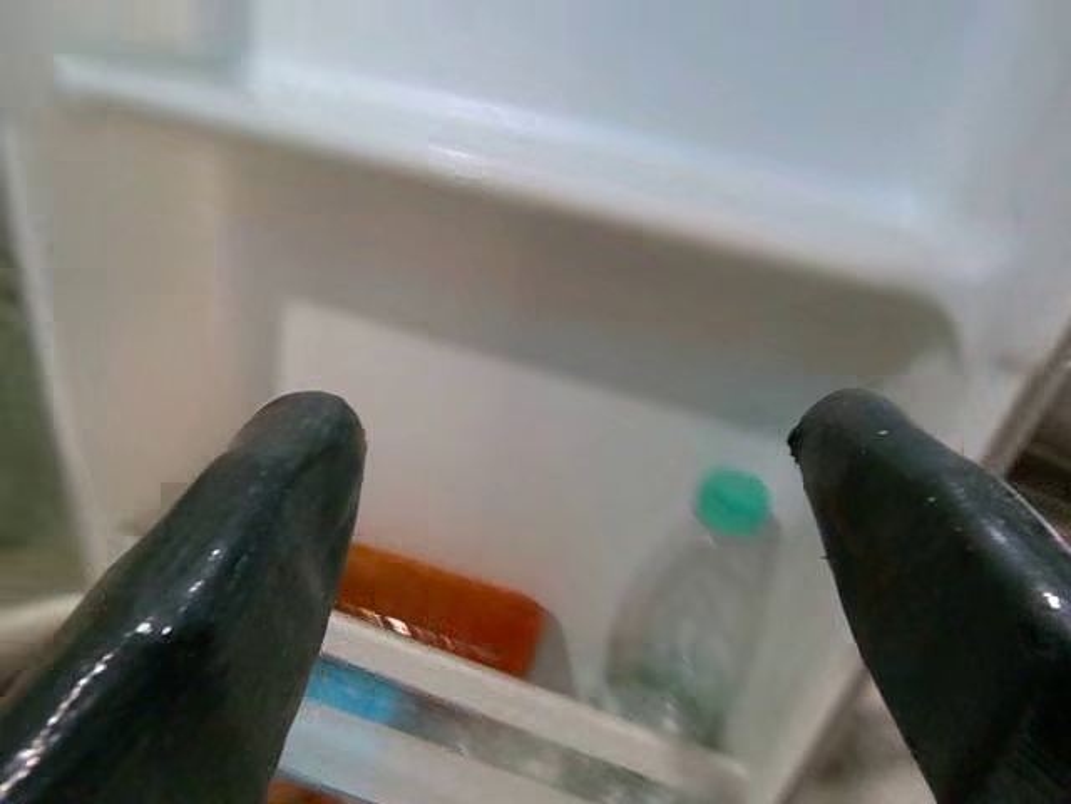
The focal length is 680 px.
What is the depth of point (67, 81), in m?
0.246
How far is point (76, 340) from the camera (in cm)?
30.0
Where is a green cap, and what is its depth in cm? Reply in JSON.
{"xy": [730, 498], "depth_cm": 30.2}
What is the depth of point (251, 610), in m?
0.063
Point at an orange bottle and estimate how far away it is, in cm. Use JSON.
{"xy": [477, 620], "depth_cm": 35.8}
